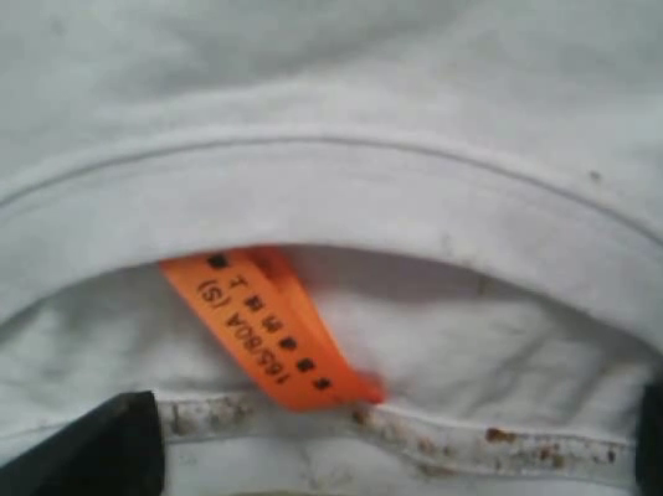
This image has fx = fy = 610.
Needed: the hand-frame displacement taking the fingertips to the orange tag @ x=267, y=327.
2.4cm to the left, 2.5cm up and 0.4cm back from the fingertips.
